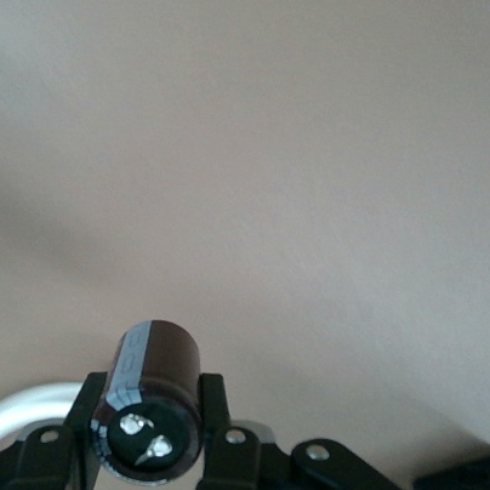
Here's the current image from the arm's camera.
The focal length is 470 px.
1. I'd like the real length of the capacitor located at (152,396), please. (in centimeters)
4.9
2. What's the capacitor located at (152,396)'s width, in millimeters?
26
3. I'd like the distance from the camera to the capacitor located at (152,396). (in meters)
0.118
